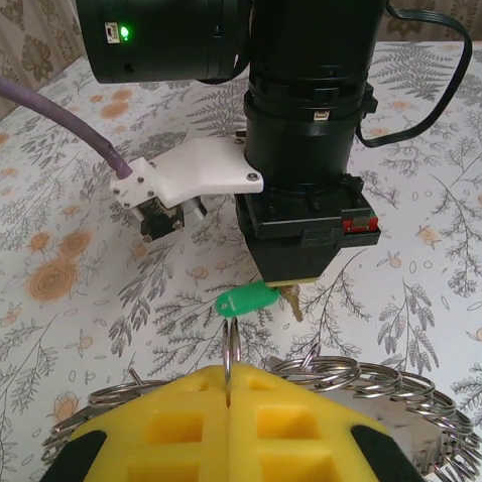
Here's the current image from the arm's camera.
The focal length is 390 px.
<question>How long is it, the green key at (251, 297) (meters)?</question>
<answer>0.046</answer>
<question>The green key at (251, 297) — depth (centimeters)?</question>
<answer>28.3</answer>
